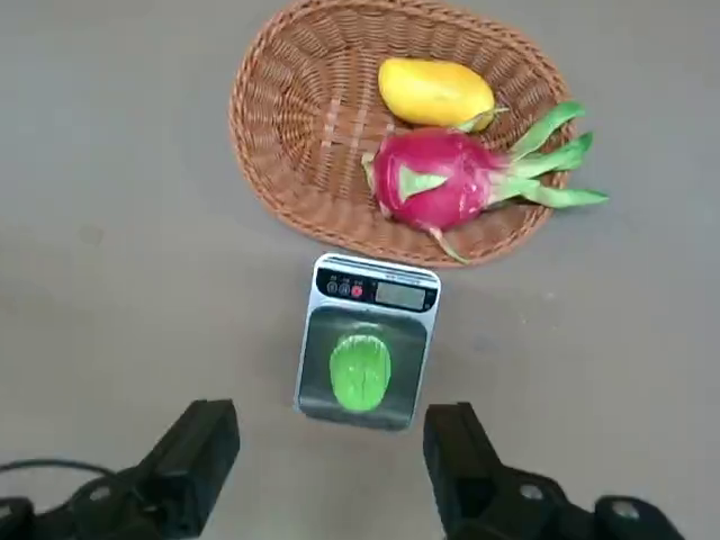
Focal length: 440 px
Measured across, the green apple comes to 0.064 meters.
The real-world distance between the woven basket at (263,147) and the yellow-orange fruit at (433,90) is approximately 0.187 meters.
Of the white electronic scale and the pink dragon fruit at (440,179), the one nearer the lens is the pink dragon fruit.
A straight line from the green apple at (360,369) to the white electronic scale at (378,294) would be 0.100 meters long.
